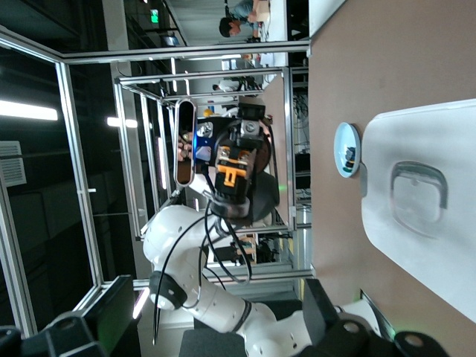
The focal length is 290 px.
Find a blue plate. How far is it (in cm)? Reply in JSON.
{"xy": [346, 139], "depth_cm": 95.2}
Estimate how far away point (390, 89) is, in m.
0.706
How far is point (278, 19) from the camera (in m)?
2.246
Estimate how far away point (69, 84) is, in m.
1.357
